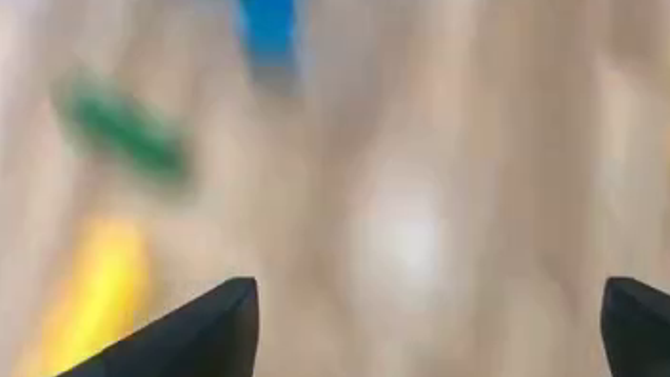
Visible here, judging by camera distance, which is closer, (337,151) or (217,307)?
(217,307)

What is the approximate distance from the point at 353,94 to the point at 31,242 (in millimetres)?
184

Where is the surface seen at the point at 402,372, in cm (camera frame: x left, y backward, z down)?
(-3.4, -30.0, 9.0)

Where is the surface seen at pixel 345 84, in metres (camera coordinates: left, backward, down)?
(-0.007, -0.351, -0.058)

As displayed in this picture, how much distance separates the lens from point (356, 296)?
312 millimetres

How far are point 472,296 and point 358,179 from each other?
8.6 cm

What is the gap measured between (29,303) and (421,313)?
192 millimetres

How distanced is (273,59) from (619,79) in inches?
8.01

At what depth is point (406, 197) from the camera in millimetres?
330

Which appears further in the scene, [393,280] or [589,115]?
[589,115]

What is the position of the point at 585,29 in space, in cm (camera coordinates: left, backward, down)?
(-15.3, -36.6, -9.7)

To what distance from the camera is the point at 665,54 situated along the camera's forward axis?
361mm

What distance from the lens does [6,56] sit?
1.164ft

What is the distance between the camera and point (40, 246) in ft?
1.05

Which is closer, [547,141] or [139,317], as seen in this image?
[139,317]

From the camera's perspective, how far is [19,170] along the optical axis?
33.3 cm

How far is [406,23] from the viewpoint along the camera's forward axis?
36.5 centimetres

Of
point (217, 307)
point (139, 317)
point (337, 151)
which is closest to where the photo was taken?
point (217, 307)

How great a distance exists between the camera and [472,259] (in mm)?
318

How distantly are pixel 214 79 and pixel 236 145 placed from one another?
4.2cm

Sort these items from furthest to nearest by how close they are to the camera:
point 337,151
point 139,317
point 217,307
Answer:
point 337,151
point 139,317
point 217,307

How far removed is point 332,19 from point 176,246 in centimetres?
15.7

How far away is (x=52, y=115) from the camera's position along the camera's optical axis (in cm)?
34.4
